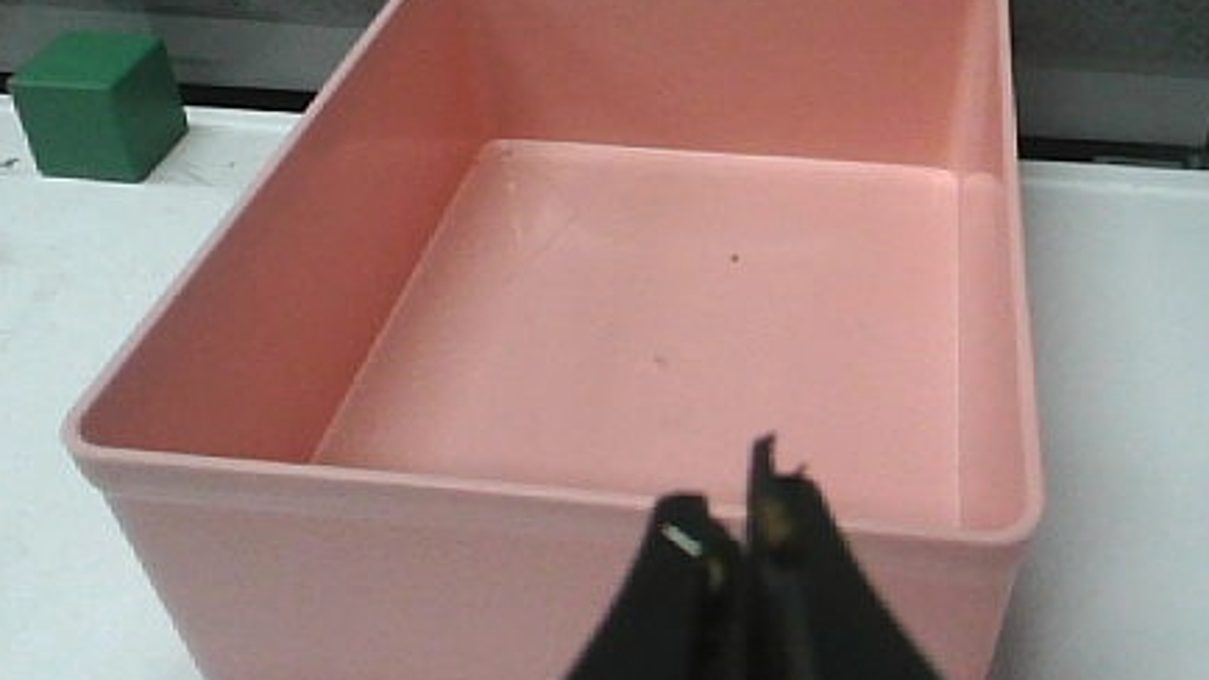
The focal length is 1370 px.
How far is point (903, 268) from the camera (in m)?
0.548
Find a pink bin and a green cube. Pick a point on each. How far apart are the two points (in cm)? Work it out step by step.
Pink bin: at (628, 207), depth ≈ 58.3 cm
Green cube: at (96, 98), depth ≈ 58.6 cm
Gap in the image plane ≈ 23.0 cm
Depth gap = 58.6 - 58.3 = 0.3 cm
Straight-line distance = √(gap in the image plane² + depth gap²) = √(23.0² + 0.3²) = 23.0 cm
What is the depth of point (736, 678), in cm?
9.6
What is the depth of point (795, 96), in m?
0.594
